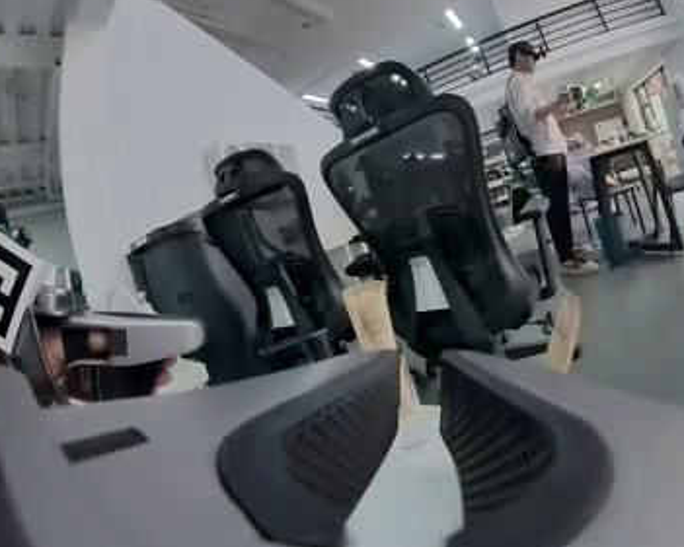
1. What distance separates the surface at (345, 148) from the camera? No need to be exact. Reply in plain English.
The camera sees the surface at (345, 148) at a depth of 78cm.
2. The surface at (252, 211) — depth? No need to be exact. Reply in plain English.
Measured from the camera, the surface at (252, 211) is 107cm away.
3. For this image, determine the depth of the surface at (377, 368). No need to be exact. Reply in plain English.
The camera is separated from the surface at (377, 368) by 10cm.
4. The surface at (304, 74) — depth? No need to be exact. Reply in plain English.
Relative to the camera, the surface at (304, 74) sits at a depth of 593cm.
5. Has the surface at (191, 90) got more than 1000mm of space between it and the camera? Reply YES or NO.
YES
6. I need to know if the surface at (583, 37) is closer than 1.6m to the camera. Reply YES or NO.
NO
